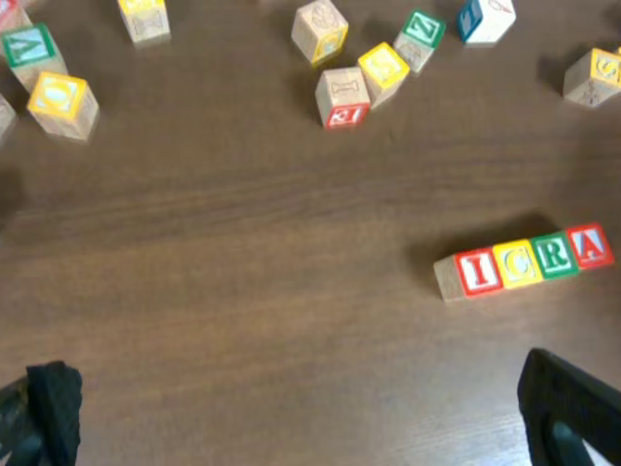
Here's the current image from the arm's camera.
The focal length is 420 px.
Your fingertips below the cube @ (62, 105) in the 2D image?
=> Yes.
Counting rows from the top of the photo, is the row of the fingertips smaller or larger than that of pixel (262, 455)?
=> The row number is smaller for the fingertips.
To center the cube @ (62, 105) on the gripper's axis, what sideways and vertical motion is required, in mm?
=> Aligning the claw with the cube @ (62, 105) in the gripper frame takes 146 millimetres left and 27 millimetres up.
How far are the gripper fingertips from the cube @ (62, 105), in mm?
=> The fingertips are 258 millimetres from the cube @ (62, 105).
